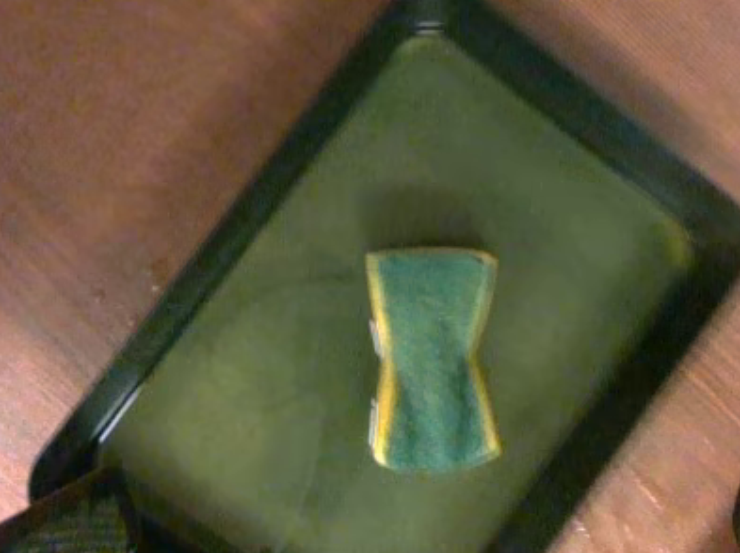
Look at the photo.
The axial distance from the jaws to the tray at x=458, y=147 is 0.21 m.
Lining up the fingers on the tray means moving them 0.01 m right and 0.00 m up.
